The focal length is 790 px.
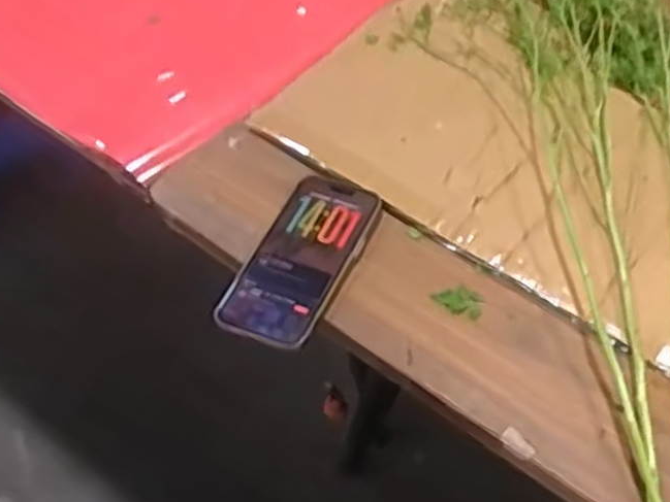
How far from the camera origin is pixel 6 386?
150.4cm

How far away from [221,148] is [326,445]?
3.109 ft

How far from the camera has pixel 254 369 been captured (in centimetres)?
150.4

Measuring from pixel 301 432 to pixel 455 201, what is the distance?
0.966 m

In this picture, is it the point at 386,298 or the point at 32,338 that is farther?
the point at 32,338

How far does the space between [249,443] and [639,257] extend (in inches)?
42.53

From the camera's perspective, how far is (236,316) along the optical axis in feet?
2.126

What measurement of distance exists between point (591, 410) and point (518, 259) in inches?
5.83

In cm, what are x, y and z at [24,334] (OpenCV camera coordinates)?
(-52.1, 15.1, 144.9)

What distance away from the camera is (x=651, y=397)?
1.787 ft

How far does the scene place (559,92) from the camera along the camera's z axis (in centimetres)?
74.8

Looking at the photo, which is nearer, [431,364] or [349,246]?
[431,364]

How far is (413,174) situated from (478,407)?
22.8 centimetres

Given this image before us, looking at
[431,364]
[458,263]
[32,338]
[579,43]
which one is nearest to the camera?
[431,364]

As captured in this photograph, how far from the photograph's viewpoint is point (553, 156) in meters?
0.703

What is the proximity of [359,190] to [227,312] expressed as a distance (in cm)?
15.8

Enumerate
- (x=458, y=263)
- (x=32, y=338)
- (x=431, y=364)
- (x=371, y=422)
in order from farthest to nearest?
(x=32, y=338) > (x=371, y=422) > (x=458, y=263) > (x=431, y=364)

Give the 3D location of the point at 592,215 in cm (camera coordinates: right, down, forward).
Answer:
(21.7, -3.0, 65.8)

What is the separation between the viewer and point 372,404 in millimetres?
1182

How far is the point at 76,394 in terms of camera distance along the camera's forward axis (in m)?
1.520

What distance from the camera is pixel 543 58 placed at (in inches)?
30.10

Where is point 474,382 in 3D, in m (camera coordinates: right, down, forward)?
(0.105, 0.100, 0.588)

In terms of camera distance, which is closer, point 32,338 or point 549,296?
point 549,296
